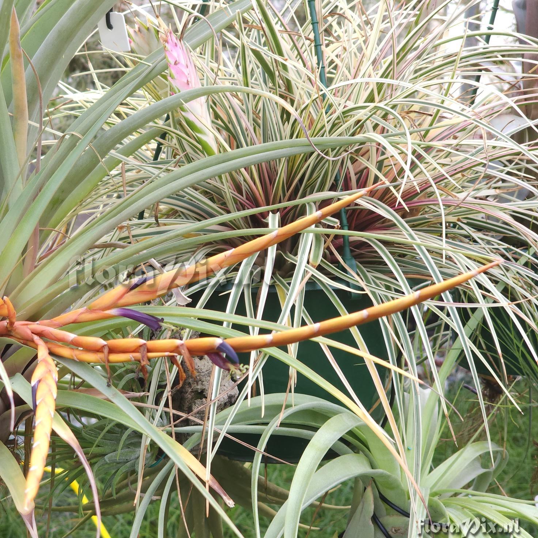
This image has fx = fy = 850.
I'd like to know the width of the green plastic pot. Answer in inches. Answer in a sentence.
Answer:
Width-wise, the green plastic pot comes in at 6.7 in.
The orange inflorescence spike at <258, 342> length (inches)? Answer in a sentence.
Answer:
The actual length of the orange inflorescence spike at <258, 342> is close to 10.0 in.
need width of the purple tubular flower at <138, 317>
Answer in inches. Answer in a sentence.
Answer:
The physical width of the purple tubular flower at <138, 317> comes out to 0.3 in.
